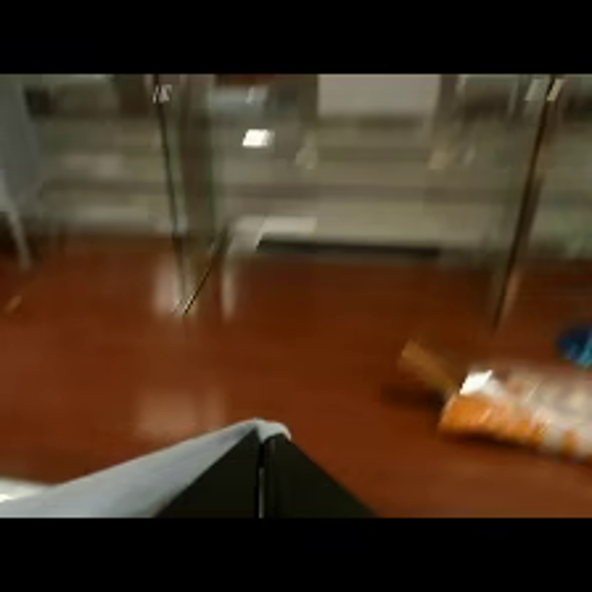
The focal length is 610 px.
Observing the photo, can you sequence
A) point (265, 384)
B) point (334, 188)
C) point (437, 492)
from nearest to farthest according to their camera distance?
point (437, 492) < point (265, 384) < point (334, 188)

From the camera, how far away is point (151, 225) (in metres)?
1.162

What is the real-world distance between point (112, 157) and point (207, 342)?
419mm

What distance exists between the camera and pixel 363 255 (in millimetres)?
1112

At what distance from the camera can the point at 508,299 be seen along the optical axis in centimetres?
96.5

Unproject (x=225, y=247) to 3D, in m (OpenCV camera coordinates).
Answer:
(-0.060, -0.162, 1.174)

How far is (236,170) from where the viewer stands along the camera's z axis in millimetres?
1096

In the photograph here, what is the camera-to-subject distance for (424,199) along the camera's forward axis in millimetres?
1043

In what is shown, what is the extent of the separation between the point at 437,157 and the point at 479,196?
97mm

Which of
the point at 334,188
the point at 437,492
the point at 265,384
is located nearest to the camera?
the point at 437,492

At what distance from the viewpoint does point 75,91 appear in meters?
1.037

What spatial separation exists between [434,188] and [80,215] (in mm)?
667

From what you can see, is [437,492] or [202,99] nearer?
[437,492]

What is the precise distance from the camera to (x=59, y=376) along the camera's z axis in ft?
2.924

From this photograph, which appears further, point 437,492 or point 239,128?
point 239,128

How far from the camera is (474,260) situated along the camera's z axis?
1.075 metres

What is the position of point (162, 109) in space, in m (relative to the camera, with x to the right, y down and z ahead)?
(-0.154, -0.361, 0.991)

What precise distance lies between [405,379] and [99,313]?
0.518m

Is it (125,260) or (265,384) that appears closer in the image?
(265,384)

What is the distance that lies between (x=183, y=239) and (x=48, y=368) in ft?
1.195

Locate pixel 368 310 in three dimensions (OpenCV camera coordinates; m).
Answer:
(0.177, -0.032, 0.958)

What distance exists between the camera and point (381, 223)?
108.7cm

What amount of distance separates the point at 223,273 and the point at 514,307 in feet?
1.598
